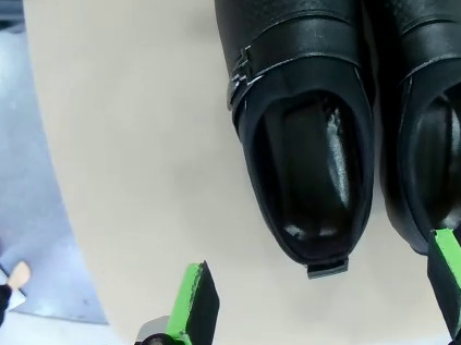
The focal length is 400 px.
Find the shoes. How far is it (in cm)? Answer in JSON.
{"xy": [295, 51], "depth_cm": 17.9}
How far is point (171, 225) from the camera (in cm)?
32.1
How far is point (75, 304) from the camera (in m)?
1.615
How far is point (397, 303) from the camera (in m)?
0.340
